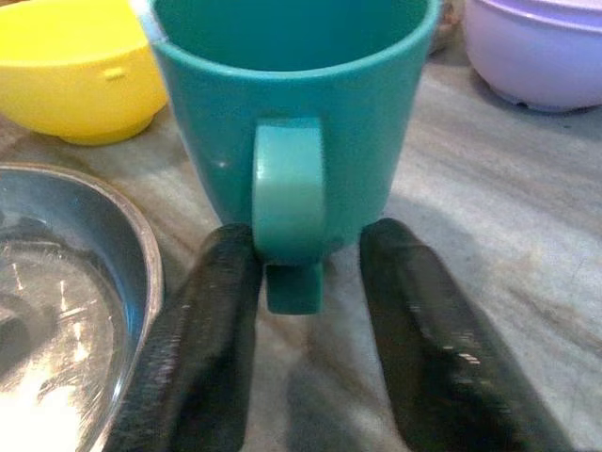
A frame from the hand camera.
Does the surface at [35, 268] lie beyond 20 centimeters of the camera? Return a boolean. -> false
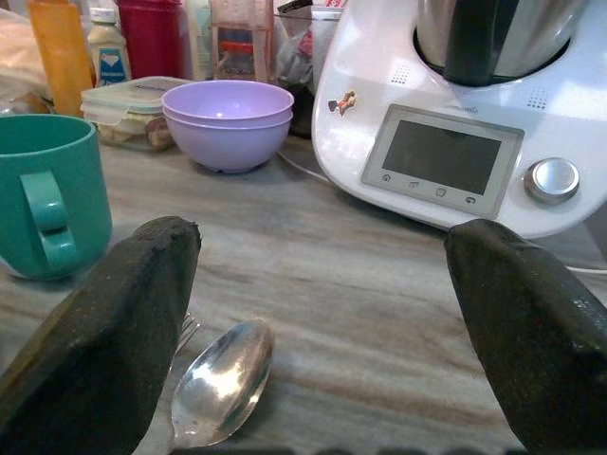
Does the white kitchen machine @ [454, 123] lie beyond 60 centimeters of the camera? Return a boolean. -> false
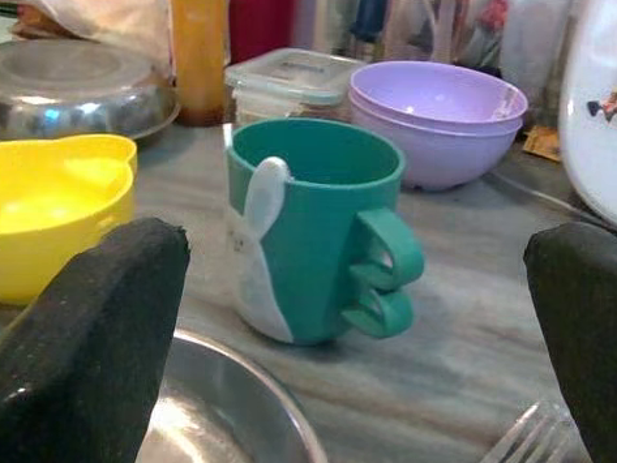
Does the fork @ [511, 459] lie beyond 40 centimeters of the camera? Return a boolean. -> false
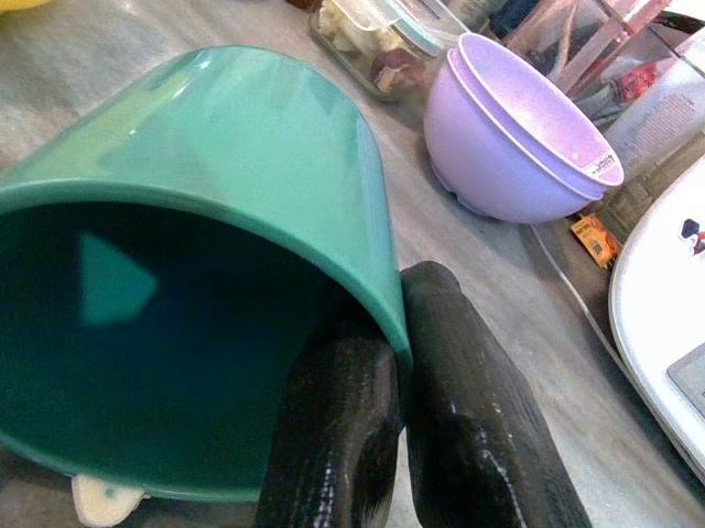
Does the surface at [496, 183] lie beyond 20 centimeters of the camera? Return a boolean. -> true
